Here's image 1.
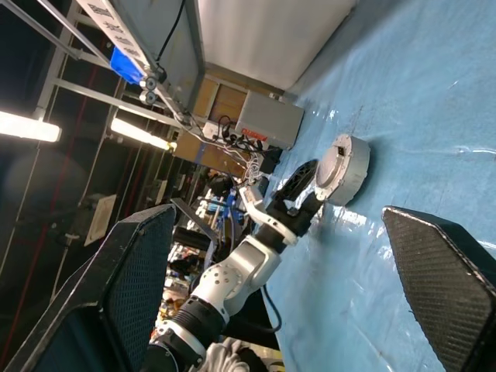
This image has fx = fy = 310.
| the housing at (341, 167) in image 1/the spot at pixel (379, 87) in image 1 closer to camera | housing at (341, 167) in image 1 |
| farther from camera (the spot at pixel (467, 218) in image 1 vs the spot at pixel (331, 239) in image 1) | spot at pixel (331, 239) in image 1 |
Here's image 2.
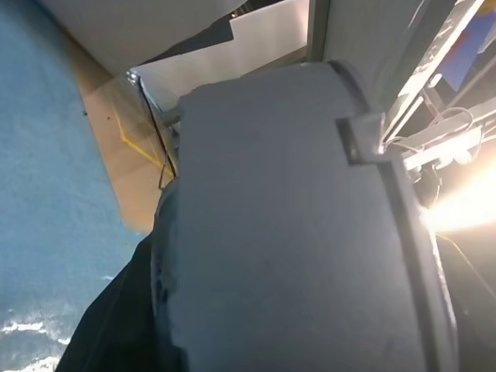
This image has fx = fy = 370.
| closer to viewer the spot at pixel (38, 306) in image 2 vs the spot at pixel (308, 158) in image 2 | spot at pixel (308, 158) in image 2 |
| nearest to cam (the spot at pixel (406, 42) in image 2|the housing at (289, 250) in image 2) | housing at (289, 250) in image 2 |
